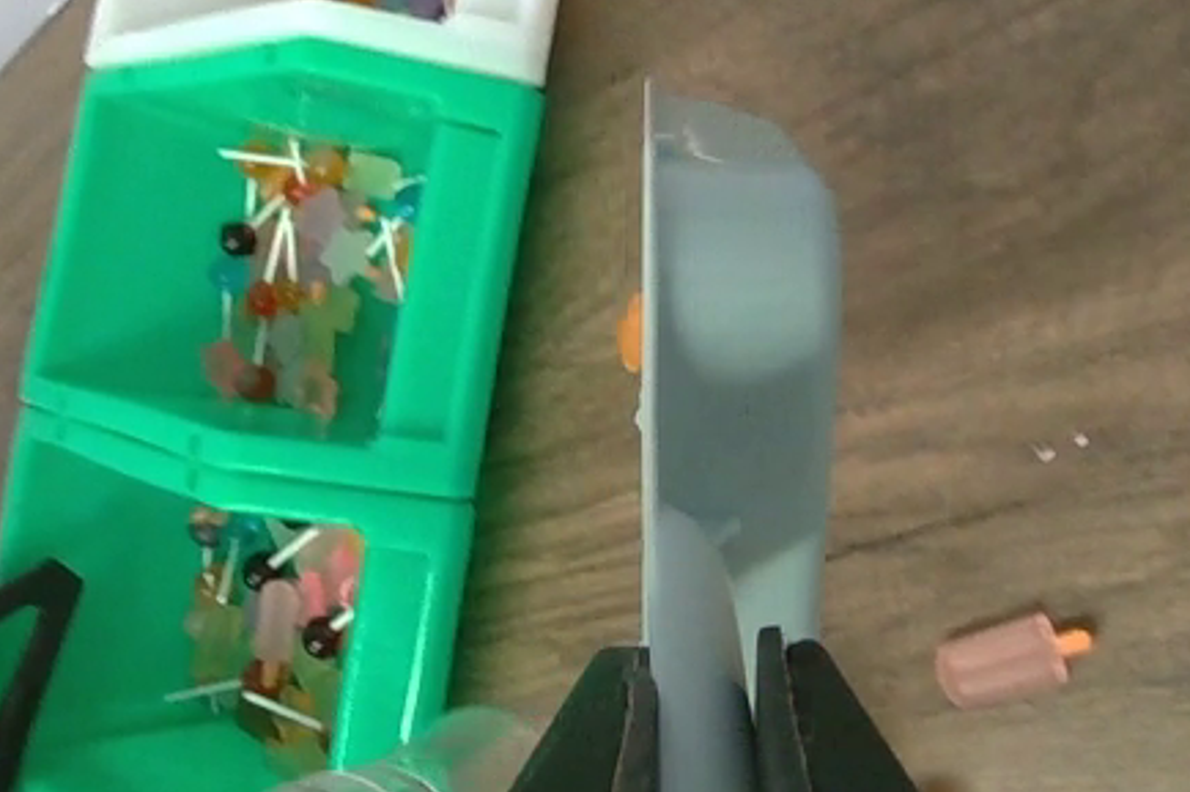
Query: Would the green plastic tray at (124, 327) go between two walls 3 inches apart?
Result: no
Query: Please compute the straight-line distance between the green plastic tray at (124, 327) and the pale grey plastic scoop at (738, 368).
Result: ~13.5 inches
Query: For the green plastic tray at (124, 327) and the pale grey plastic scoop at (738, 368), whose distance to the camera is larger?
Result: the green plastic tray
